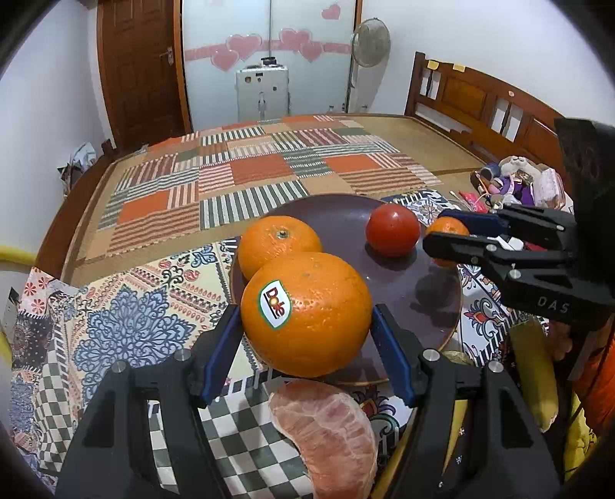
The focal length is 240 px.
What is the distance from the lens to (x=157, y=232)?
1.668ft

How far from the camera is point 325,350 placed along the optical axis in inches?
3.54

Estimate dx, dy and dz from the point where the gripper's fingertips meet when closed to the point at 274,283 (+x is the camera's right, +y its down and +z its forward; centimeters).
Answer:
(-1.4, -1.9, -3.1)

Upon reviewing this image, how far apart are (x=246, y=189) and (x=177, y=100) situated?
2.093 metres

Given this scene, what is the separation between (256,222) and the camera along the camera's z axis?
0.574 ft

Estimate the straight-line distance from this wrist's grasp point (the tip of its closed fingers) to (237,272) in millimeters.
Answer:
78

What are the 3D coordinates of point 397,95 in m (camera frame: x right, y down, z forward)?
(0.688, -1.178, 1.452)

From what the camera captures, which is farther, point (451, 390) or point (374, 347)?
point (374, 347)

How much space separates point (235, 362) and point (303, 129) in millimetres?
1044

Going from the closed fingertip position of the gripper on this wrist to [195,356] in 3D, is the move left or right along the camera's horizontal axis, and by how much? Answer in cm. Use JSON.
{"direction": "left", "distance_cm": 3.9}

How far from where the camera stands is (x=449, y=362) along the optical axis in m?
0.064

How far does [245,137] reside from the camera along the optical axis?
0.909 meters

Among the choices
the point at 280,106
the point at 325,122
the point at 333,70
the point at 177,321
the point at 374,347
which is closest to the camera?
the point at 374,347

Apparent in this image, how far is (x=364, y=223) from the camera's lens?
0.241m

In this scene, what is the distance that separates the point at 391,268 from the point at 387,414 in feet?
0.413

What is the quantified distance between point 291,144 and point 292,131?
17.0 centimetres

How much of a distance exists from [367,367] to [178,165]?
2.924ft

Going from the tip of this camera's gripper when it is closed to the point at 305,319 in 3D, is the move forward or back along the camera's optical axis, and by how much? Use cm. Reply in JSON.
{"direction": "back", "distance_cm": 4.1}

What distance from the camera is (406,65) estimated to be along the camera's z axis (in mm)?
1224

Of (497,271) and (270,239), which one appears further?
(270,239)

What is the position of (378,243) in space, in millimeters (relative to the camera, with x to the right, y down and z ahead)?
(61, -4, 199)

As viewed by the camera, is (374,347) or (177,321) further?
(177,321)

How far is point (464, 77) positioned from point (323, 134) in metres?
0.971

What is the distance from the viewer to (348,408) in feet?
0.342

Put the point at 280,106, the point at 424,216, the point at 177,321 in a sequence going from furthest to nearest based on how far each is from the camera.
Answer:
the point at 280,106
the point at 424,216
the point at 177,321

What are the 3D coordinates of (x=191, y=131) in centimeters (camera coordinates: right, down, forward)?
(-97.5, -97.2, 162.6)

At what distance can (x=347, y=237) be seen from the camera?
0.756 feet
